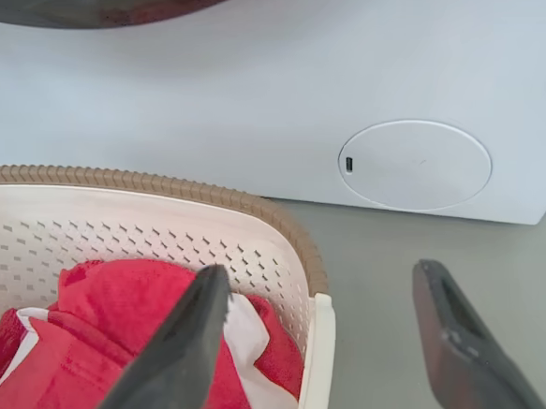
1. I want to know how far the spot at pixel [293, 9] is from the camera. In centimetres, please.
28.0 centimetres.
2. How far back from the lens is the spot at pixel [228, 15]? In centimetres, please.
That's 29.1 centimetres.
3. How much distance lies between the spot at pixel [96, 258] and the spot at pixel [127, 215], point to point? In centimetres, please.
I get 6.9 centimetres.
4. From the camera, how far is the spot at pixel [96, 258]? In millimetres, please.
It's 376 millimetres away.
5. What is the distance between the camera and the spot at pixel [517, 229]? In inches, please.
Somewhere near 15.1 inches.
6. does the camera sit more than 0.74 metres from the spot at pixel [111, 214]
no
